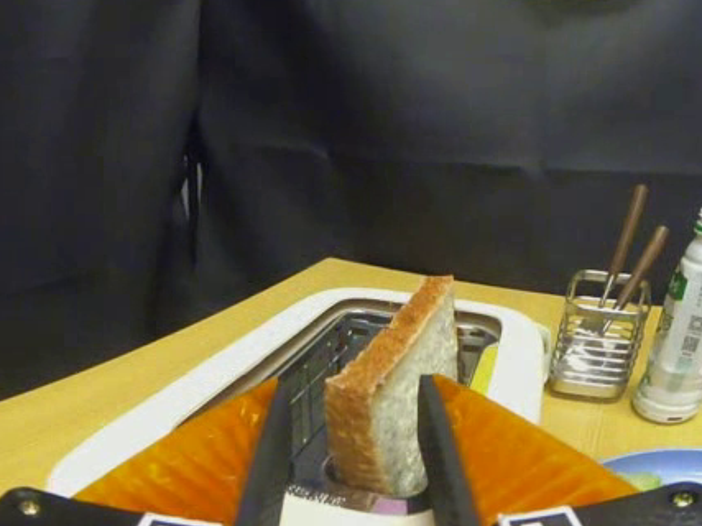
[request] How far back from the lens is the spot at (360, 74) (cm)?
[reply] 69.9 cm
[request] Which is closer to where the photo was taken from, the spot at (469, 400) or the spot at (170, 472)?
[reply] the spot at (170, 472)
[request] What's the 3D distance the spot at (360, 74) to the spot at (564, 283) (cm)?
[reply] 44.2 cm
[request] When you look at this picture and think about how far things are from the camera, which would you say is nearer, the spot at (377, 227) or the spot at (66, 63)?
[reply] the spot at (66, 63)
